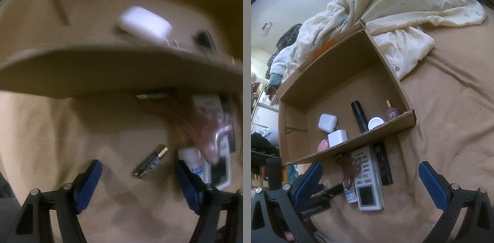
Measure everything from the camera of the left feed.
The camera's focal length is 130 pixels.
Looking through the camera, the small white bottle at x=193, y=162 is about 11 centimetres away.
Measured along its longest side, the battery at x=152, y=162 is about 4 centimetres.
